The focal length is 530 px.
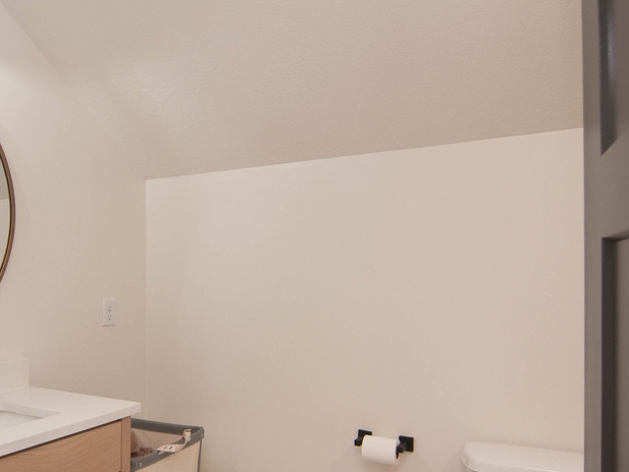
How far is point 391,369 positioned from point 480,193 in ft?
2.26

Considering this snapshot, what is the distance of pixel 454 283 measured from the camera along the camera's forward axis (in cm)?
193

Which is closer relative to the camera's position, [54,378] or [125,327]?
[54,378]

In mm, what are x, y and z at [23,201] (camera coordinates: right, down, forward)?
(-1030, -126, 1775)

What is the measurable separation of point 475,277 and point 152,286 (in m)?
1.38

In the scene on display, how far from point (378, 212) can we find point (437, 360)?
1.87 ft

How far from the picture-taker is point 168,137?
7.19 ft

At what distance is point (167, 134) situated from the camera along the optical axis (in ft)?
7.15

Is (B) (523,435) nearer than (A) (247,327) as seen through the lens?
Yes

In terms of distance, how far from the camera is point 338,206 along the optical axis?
2.10 m

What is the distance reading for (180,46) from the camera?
1.84 meters

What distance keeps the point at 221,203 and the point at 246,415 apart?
91 cm

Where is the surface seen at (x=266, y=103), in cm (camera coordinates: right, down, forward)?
(-18, -48, 197)

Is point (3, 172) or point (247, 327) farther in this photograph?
point (247, 327)

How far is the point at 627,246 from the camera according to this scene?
55 cm

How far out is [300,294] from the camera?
2134mm

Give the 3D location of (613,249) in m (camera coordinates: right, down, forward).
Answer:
(0.30, 0.02, 0.60)

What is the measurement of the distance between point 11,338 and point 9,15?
1151 mm

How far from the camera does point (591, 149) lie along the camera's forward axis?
0.66m

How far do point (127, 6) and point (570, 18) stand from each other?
4.29 feet

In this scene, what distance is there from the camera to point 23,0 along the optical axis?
180 cm
